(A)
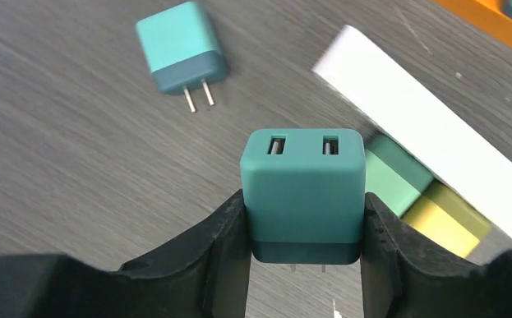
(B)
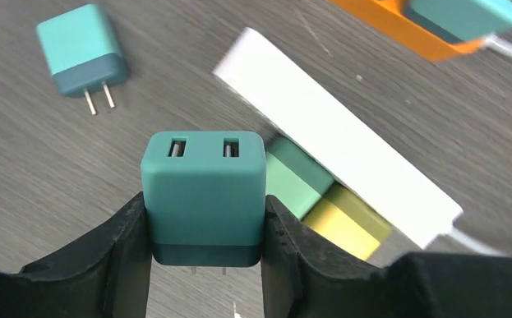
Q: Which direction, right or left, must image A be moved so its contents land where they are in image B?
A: Left
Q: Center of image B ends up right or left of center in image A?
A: Right
